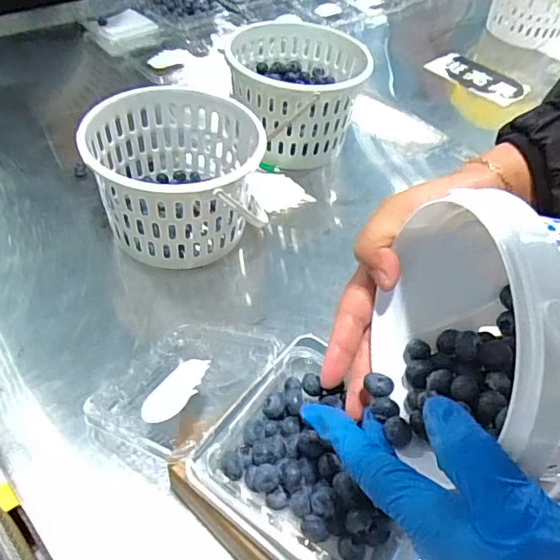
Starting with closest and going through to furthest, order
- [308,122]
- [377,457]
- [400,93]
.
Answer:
[377,457]
[308,122]
[400,93]

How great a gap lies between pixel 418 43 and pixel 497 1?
0.561 ft

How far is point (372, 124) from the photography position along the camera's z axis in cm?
77.3

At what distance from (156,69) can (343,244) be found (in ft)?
1.67

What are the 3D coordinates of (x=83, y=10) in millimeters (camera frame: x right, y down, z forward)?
(-357, -489, 950)

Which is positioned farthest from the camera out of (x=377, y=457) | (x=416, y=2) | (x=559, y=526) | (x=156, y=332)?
(x=416, y=2)

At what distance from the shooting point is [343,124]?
65.7 centimetres

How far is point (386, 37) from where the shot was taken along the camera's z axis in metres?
1.03

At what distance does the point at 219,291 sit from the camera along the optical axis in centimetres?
52.9

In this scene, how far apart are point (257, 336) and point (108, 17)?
0.78m

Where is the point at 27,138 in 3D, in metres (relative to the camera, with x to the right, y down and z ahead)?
(-0.333, -0.186, 0.692)

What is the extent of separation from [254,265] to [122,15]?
690 mm

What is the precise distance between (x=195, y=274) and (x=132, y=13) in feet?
2.28

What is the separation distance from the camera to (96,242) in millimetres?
561

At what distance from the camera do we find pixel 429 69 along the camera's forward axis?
93.6 centimetres

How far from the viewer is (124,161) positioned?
584 mm

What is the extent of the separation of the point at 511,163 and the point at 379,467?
0.598ft

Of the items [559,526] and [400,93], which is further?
[400,93]

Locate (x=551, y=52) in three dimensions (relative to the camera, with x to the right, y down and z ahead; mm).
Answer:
(522, -437, 1008)

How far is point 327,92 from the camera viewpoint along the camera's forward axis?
0.59m

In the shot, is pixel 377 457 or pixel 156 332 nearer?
pixel 377 457

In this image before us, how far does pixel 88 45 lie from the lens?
3.046ft

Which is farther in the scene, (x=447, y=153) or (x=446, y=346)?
(x=447, y=153)
